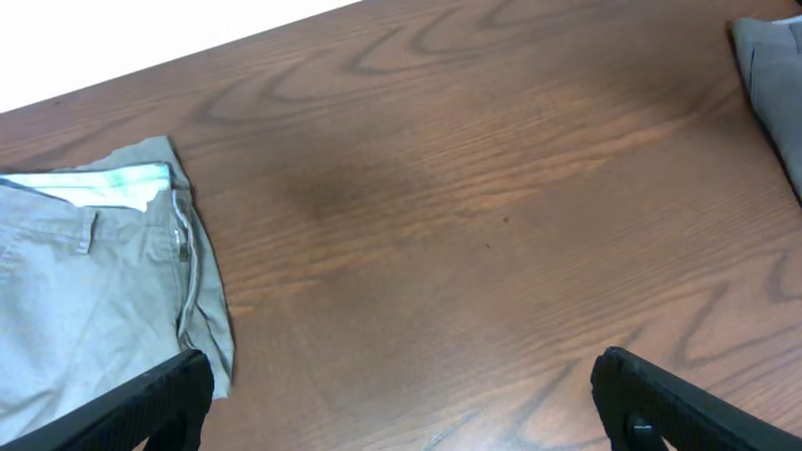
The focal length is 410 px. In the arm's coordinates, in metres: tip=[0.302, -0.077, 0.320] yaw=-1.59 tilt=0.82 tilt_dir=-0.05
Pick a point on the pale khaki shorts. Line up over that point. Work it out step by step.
Pale khaki shorts: pixel (113, 298)
Where the gripper would land: (392, 378)
Gap right in the picture ≈ -0.263 m
Gap up in the picture ≈ 0.067 m
Picture right, in the arm's axes = (cos(yaw), sin(yaw)) = (cos(-1.59), sin(-1.59)) = (-0.019, -1.000)
Picture up, in the arm's axes = (-sin(yaw), cos(yaw)) = (1.000, -0.019)
Move = gap right * picture right + gap up * picture up = -0.263 * (-0.019, -1.000) + 0.067 * (1.000, -0.019) = (0.072, 0.262) m
Target = tip + move = (0.302, -0.077) + (0.072, 0.262) = (0.374, 0.185) m
Distance to move = sqrt(0.072^2 + 0.262^2) = 0.272 m
Lined up before the move (within 0.02 m)? 0.272 >= 0.02, so no
